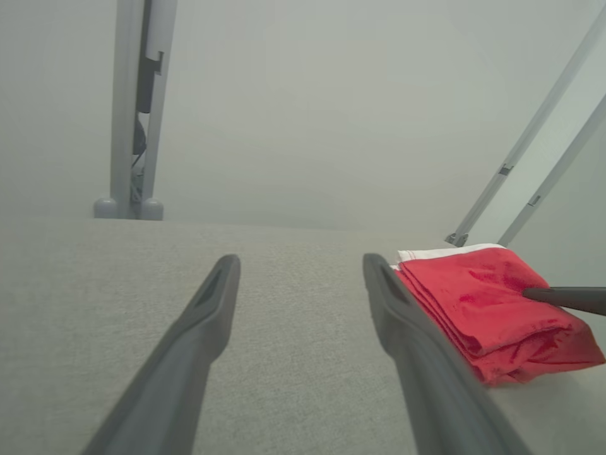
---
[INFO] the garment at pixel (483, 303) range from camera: 303mm
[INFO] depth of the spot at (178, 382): 63mm
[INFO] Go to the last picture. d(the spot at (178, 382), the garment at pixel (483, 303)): 320mm
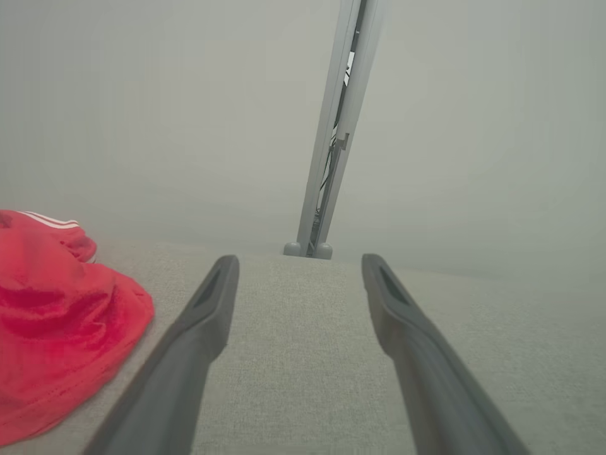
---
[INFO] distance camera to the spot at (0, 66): 545mm
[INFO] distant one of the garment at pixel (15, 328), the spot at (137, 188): the spot at (137, 188)
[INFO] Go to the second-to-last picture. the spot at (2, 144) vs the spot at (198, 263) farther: the spot at (2, 144)
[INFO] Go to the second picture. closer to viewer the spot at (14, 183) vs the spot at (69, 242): the spot at (69, 242)
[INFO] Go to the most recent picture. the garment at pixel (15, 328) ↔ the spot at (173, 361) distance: 233mm
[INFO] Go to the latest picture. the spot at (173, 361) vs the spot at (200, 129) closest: the spot at (173, 361)
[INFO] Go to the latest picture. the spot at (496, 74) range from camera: 598mm
